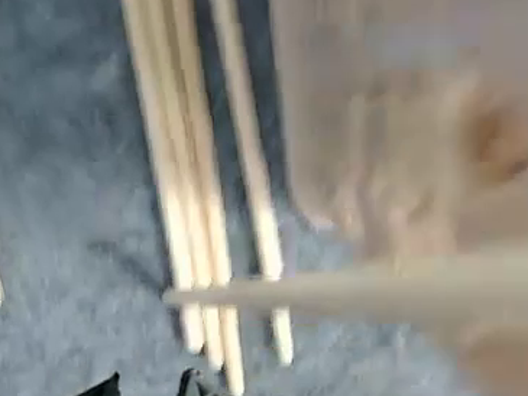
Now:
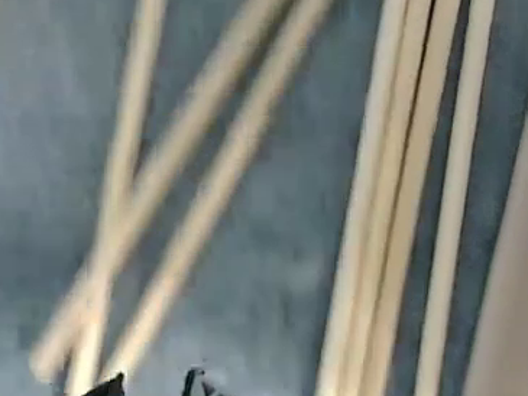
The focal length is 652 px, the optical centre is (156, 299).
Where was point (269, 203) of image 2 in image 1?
[53, 15]
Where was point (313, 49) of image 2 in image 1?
out of view
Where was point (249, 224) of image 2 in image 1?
[43, 44]
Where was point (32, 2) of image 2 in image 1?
out of view
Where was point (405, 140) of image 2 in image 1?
out of view
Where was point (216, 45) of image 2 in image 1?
out of view
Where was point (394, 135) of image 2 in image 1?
out of view
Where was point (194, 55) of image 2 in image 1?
out of view
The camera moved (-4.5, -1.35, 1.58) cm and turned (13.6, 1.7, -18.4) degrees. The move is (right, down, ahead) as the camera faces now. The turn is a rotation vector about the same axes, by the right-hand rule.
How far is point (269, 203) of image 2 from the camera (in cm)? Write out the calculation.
Same point in image 1: (53, 15)
Lens distortion: small
Corrected for the turn = (53, 15) rotated by (-13.6, -1.7, 18.4) degrees = (106, 163)
Shift in x = 106 − 269 = -163 px
Pixels from centre = 106 − 156 = -50 px
Depth = (focal length × move right − pixels from centre × move ahead) / shift = (652 × (-4.5) − (-50) × 1.58) / (-163) = (-2934 − (-79)) / (-163) = -2855 / (-163) = 17.5 cm
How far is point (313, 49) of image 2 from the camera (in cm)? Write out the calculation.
Same point in image 1: out of view, so can't triangulate
Depth ≈ 17.2 cm
